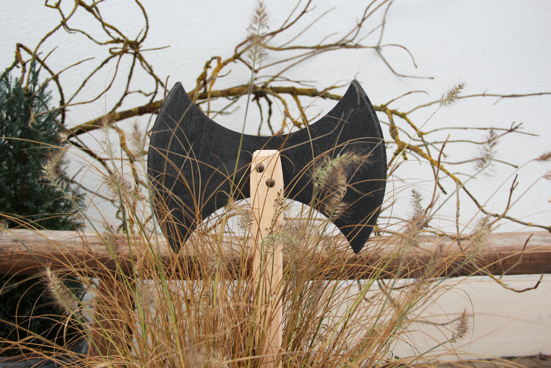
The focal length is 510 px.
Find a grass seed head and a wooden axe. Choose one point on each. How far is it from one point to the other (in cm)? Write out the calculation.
Grass seed head: pixel (60, 292), depth ≈ 72.0 cm
Wooden axe: pixel (224, 167), depth ≈ 94.0 cm
Gap across the image ≈ 27.6 cm
Depth gap = 94.0 - 72.0 = 22.0 cm
Straight-line distance = √(gap across the image² + depth gap²) = √(27.6² + 22.0²) = 35.3 cm
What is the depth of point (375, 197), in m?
0.934
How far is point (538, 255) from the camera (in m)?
1.272
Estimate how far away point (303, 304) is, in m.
0.850
